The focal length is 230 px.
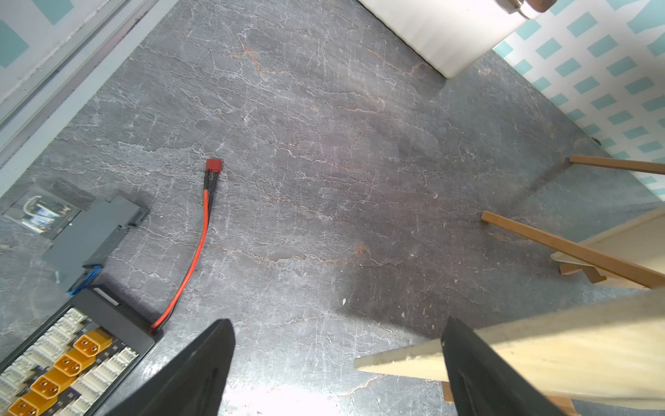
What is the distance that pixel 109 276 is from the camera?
0.634ft

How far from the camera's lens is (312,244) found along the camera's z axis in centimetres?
25.6

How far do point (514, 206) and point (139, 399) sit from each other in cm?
47.0

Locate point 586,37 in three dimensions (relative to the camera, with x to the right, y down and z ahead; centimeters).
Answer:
(43.6, -26.7, 40.2)

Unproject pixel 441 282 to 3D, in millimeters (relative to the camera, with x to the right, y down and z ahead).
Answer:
(138, 99, 304)

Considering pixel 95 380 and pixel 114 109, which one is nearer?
pixel 95 380

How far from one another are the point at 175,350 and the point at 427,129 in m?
0.381

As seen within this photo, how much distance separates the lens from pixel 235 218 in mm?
234

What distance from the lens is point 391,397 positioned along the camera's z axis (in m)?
0.253

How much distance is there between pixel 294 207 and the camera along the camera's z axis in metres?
0.256

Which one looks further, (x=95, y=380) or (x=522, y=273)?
(x=522, y=273)

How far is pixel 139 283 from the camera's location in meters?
0.199

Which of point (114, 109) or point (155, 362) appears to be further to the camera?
point (114, 109)

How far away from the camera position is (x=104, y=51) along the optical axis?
0.230 metres

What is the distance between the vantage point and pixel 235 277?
22.4cm

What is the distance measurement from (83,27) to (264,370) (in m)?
0.391
